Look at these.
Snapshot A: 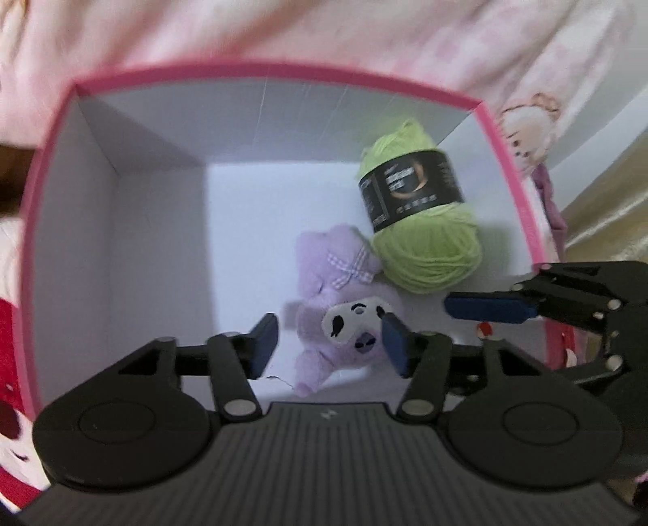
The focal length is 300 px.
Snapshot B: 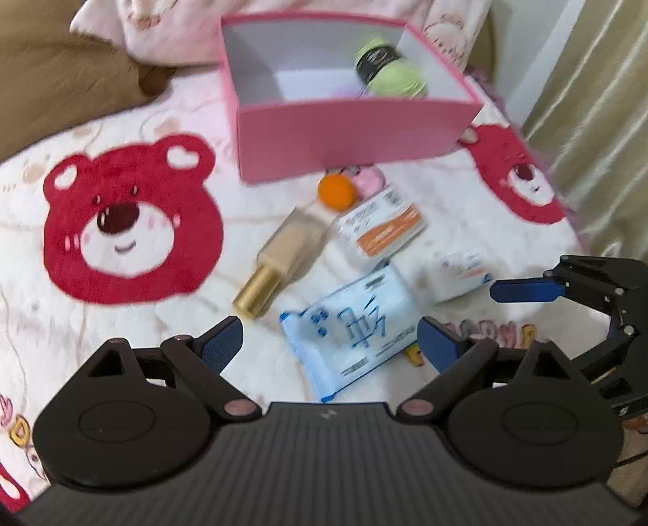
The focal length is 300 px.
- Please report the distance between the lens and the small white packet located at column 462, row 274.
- 11.4 inches
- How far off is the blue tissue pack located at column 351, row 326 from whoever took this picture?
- 10.0 inches
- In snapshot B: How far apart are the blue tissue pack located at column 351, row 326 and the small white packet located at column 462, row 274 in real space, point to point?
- 5.1 inches
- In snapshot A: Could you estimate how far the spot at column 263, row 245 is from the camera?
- 8.6 inches
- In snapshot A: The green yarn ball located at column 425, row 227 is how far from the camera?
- 7.4 inches
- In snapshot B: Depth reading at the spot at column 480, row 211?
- 13.9 inches
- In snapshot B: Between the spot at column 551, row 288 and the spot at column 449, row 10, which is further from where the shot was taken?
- The spot at column 449, row 10
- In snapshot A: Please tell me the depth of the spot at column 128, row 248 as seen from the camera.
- 7.3 inches
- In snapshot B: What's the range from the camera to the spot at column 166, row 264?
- 10.1 inches
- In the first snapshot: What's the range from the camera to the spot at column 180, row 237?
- 7.9 inches
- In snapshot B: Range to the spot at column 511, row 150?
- 16.7 inches
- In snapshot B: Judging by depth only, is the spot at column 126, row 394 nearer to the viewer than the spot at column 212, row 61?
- Yes
